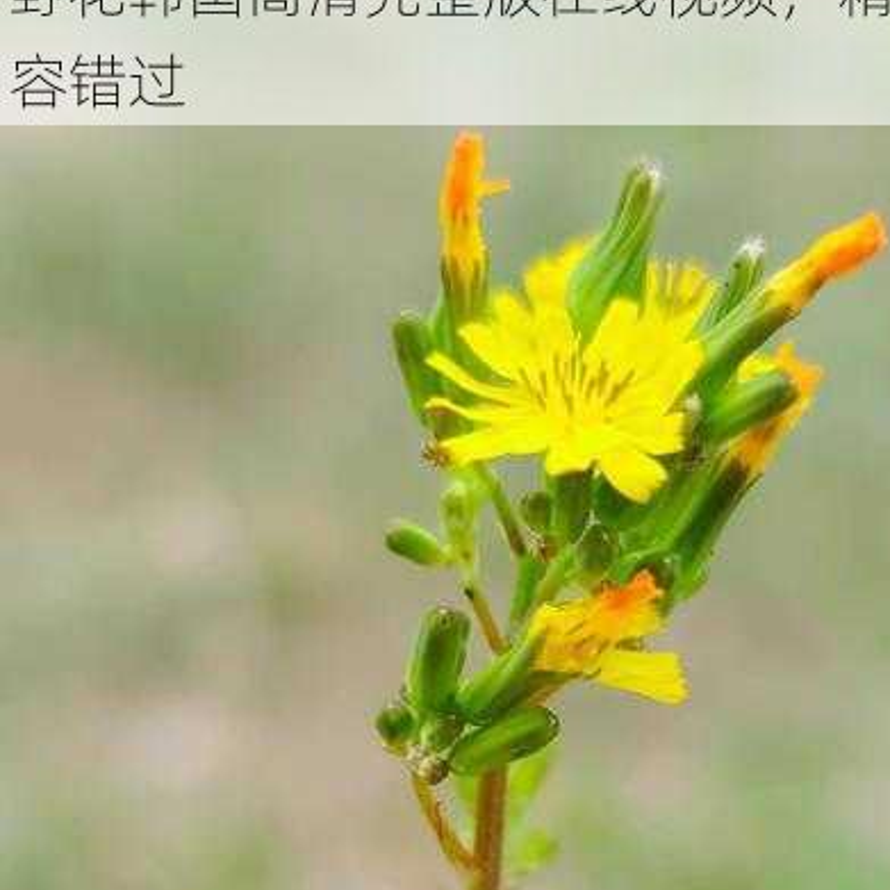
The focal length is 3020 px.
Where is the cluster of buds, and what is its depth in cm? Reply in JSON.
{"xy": [597, 445], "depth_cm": 12.5}
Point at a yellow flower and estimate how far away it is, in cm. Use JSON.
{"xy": [581, 376], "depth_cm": 12.7}
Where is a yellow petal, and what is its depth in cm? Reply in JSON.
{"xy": [645, 674], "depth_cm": 12.6}
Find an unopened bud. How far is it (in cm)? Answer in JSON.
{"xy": [617, 249], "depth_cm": 13.0}
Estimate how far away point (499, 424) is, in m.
0.128
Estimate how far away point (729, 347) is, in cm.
12.8
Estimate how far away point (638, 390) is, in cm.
12.7
